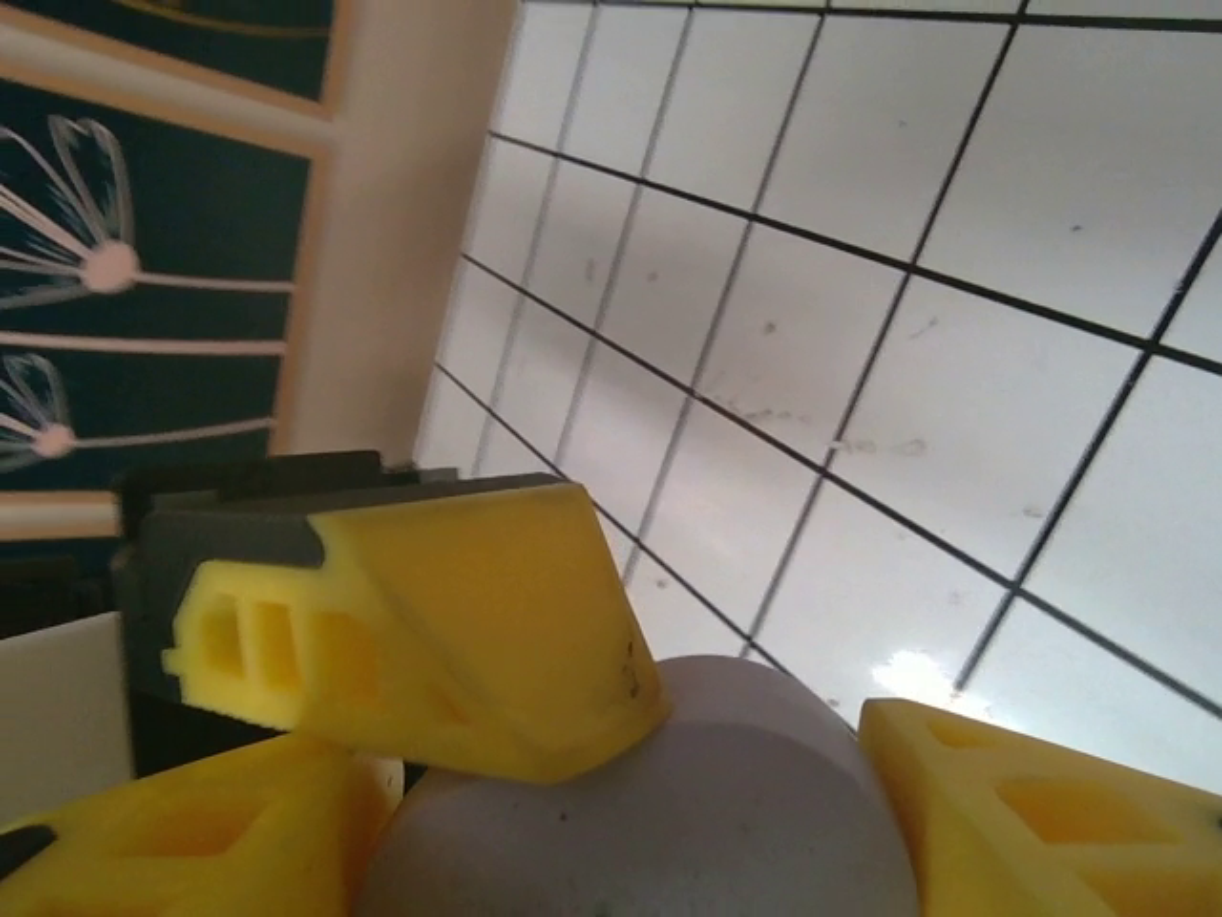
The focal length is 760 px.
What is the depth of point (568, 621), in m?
0.08
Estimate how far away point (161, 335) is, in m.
0.61
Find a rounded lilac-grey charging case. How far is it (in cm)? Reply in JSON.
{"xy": [629, 822], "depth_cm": 7.1}
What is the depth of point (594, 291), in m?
0.50
